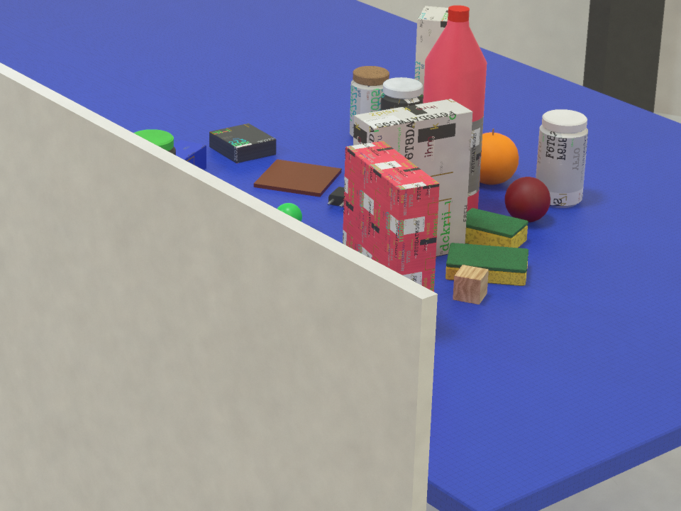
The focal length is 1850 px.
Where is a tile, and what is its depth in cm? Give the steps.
Position in the image: (298, 177)
Endpoints: (263, 173), (332, 183)
Size in pixels = sqrt((332 - 263)^2 + (183 - 173)^2) = 70 px
Physical size: about 11.0 cm
Depth = focal length * physical size / size in pixels = 1850 * 11.0 / 70 = 290.7 cm
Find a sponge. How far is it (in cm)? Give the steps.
Position in the image: (494, 229)
Endpoints: (466, 225), (527, 230)
Size in pixels = sqrt((527 - 466)^2 + (230 - 225)^2) = 61 px
Physical size: about 8.7 cm
Depth = focal length * physical size / size in pixels = 1850 * 8.7 / 61 = 263.9 cm
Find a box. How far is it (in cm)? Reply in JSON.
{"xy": [391, 211], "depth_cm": 230.4}
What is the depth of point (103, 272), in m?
2.273
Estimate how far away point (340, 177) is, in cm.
284.2
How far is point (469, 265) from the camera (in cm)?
249.9
